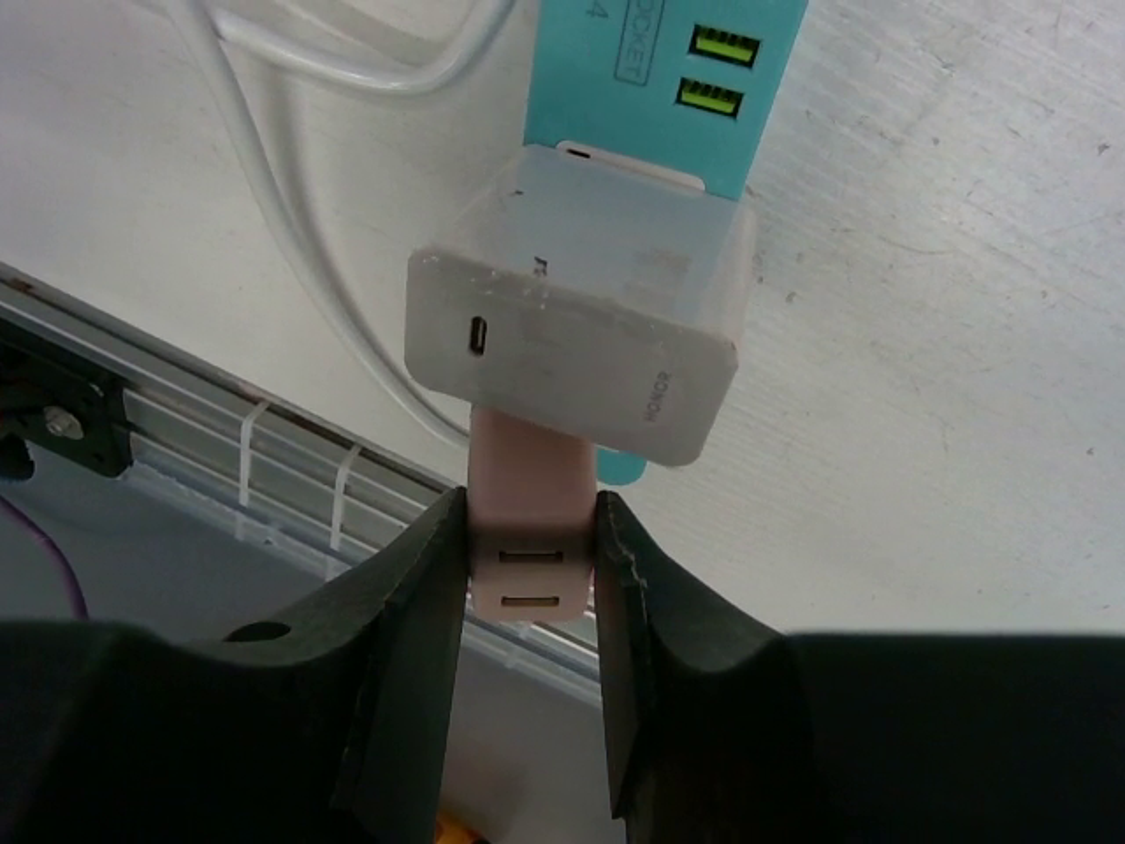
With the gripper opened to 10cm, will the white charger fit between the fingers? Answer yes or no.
yes
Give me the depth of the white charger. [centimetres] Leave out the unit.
10.7
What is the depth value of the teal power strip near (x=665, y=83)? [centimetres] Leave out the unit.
13.4
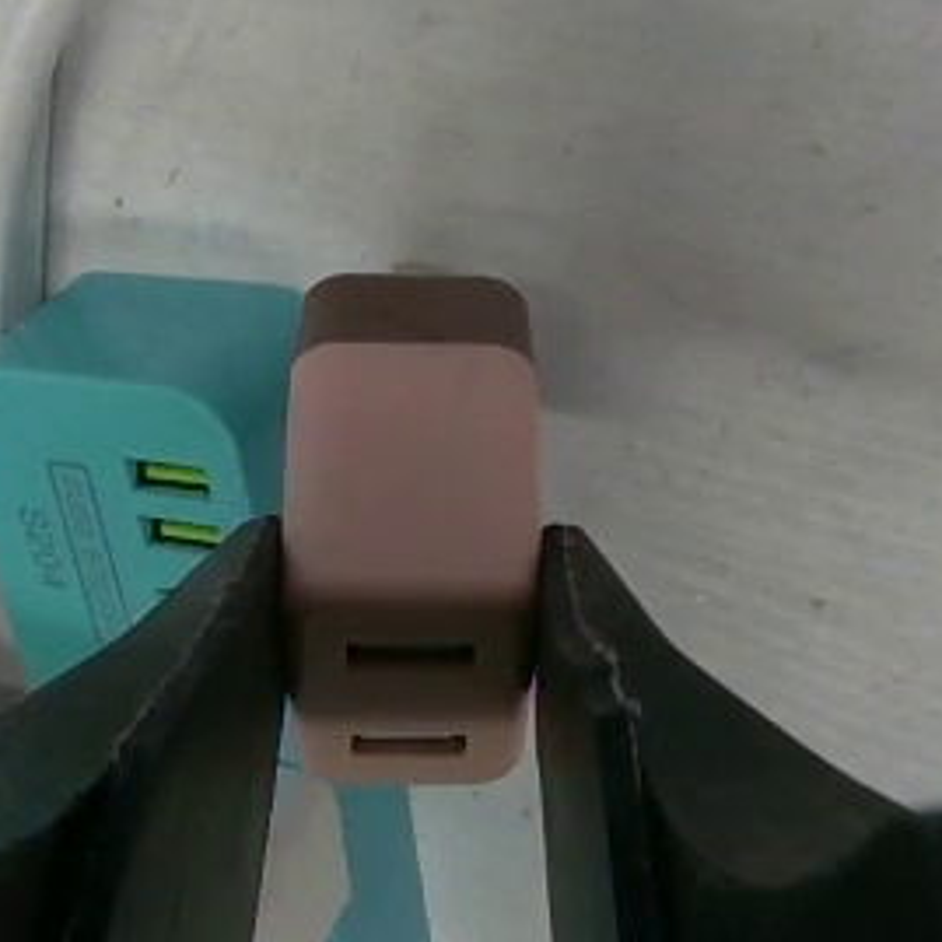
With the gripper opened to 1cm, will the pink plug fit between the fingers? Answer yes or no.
no
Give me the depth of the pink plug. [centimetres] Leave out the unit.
14.0
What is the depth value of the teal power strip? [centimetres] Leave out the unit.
18.6
